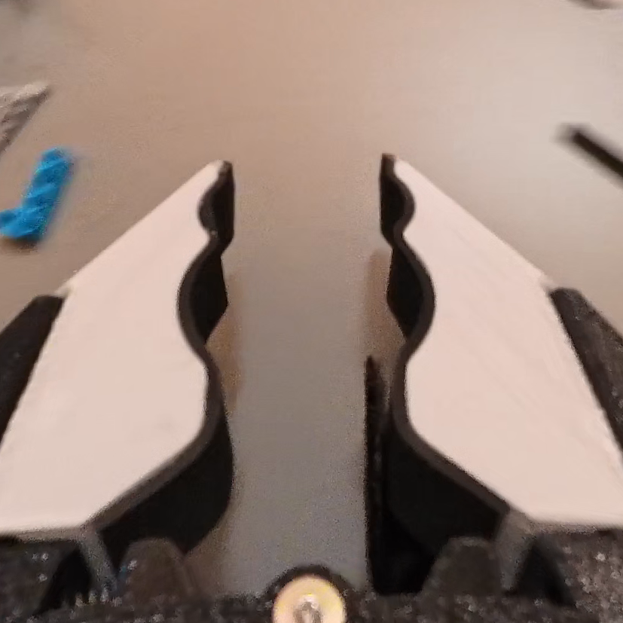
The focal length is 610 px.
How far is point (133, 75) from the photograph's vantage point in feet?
0.67

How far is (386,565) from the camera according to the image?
0.16 metres

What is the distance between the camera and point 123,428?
7.5 cm

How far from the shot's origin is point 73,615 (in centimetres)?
5.6

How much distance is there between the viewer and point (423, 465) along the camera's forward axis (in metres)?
0.07

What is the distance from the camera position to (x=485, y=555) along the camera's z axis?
63mm

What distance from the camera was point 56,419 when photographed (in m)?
0.08

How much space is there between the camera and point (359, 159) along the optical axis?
181mm
